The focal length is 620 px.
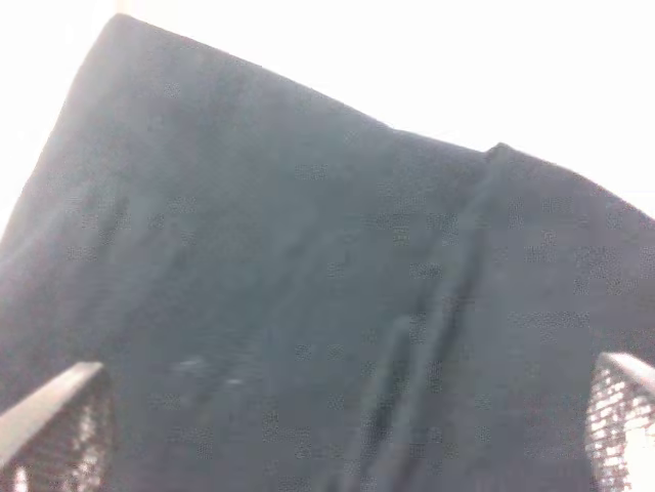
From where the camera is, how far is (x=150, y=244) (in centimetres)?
28.8

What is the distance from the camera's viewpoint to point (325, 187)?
0.289 m

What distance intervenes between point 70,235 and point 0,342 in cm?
5.7

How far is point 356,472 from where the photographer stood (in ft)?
0.831

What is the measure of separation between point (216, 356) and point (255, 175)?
8.4 centimetres

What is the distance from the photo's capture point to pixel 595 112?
281mm

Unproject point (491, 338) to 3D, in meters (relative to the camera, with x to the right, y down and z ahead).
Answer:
(0.068, 0.039, 0.263)

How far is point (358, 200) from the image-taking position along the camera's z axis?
0.938 feet

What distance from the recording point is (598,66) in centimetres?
28.6

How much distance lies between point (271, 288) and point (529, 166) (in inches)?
5.00

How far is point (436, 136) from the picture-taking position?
28.8 cm

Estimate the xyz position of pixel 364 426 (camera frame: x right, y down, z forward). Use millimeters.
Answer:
(14, 73, 255)

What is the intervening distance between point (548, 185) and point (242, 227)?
0.138m

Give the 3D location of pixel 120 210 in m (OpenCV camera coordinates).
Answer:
(-0.098, -0.017, 0.292)

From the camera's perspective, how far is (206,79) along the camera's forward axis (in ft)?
1.017

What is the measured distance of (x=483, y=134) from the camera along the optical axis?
28.5 centimetres

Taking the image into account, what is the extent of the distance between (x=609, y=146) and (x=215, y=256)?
182mm
